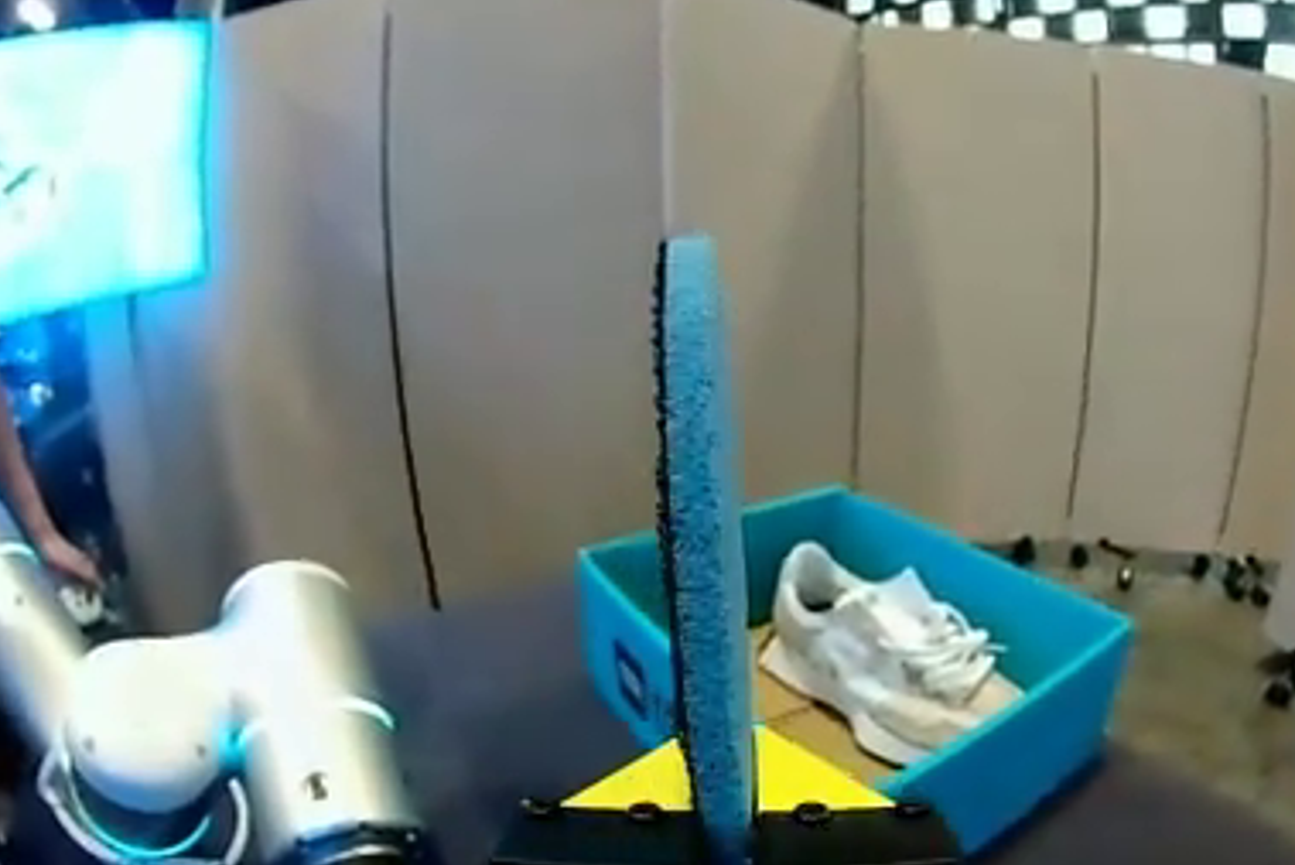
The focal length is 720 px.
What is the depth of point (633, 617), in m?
0.526
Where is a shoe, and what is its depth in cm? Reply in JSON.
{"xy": [876, 651], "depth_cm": 55.9}
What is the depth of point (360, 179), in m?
1.464
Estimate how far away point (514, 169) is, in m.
1.564
